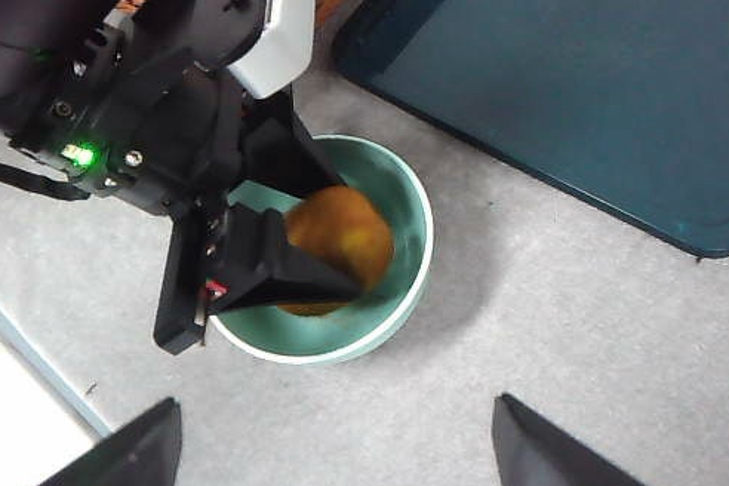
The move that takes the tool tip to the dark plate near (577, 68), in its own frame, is 135 mm right, 34 mm up and 287 mm forward.
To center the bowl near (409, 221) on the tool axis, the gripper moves 37 mm right and 35 mm down.
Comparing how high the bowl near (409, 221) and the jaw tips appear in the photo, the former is higher.
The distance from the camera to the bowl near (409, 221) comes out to 344 mm.
